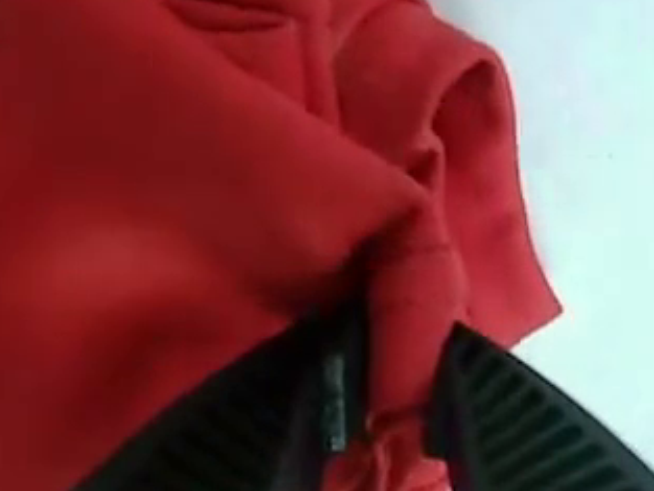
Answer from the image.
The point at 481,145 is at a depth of 14.0 cm.
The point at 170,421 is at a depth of 10.8 cm.
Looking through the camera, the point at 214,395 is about 11.2 cm away.
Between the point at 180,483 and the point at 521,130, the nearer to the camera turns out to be the point at 180,483.
